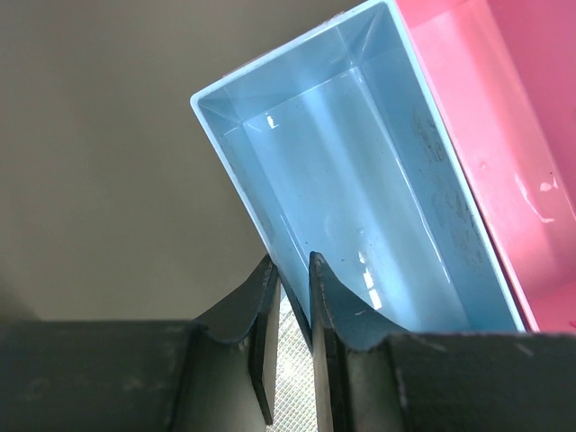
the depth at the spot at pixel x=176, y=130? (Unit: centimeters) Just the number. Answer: 22.6
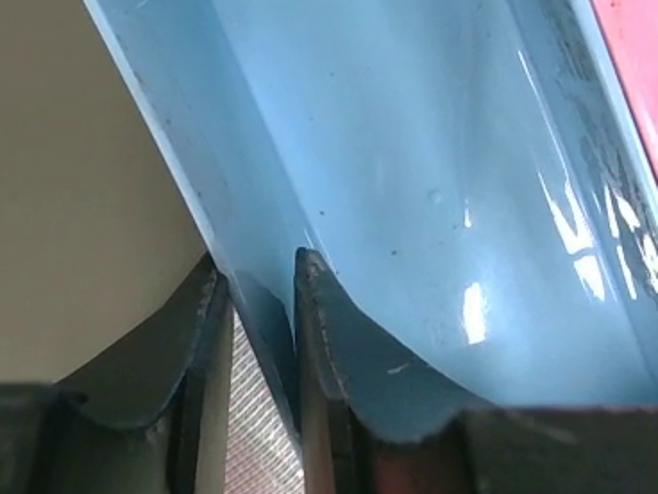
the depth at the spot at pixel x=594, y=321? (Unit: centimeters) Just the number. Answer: 20.5
